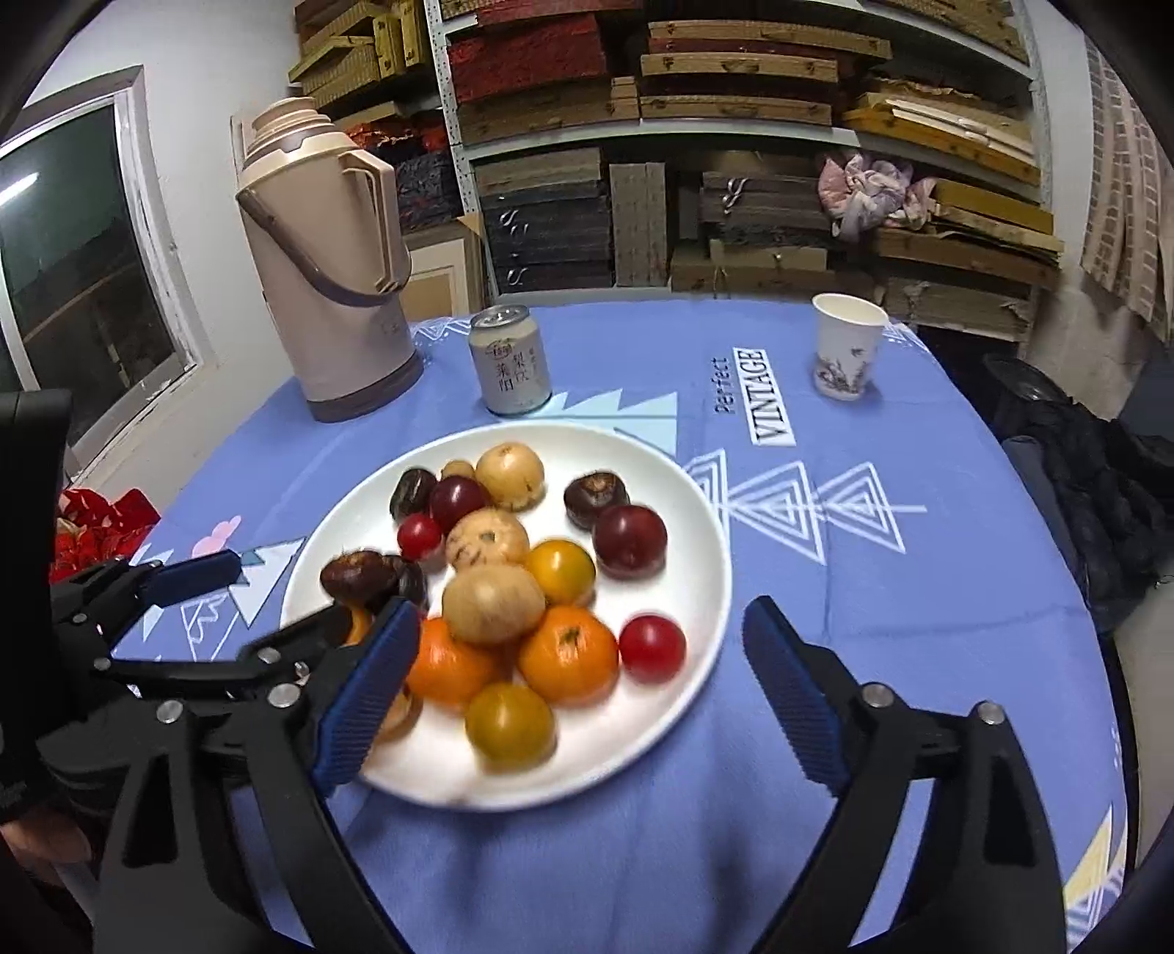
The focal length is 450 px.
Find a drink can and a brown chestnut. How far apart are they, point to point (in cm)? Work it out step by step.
Drink can: at (503, 336), depth: about 36.3 cm
Brown chestnut: at (596, 492), depth: about 27.2 cm
Difference across the image: about 14.9 cm
Depth difference = 36.3 - 27.2 = 9.1 cm
Straight-line distance = sqrt(difference across the image^2 + depth difference^2) = sqrt(14.9^2 + 9.1^2) = 17.5 cm
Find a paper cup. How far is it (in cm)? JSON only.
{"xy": [850, 323], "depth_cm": 31.1}
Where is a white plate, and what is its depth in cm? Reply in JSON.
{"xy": [430, 766], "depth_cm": 17.0}
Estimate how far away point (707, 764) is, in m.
0.169
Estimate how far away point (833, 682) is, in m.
0.073
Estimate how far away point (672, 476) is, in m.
0.271
